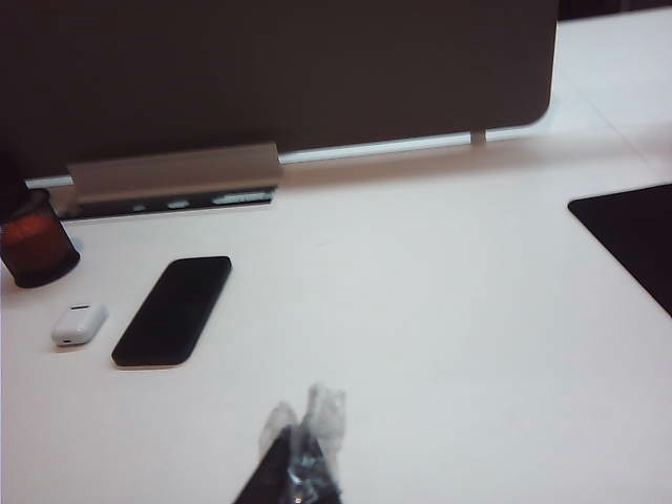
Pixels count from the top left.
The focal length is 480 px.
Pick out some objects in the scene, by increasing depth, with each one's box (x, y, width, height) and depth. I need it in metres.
- black smartphone: [112, 256, 119, 110], 0.488 m
- black mouse pad: [568, 184, 104, 131], 0.527 m
- black desk divider panel: [0, 0, 558, 177], 0.746 m

